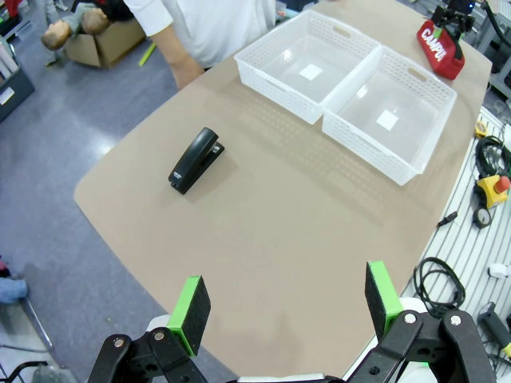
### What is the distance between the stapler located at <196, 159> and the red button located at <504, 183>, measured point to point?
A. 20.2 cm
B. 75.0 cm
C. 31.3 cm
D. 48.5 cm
B.

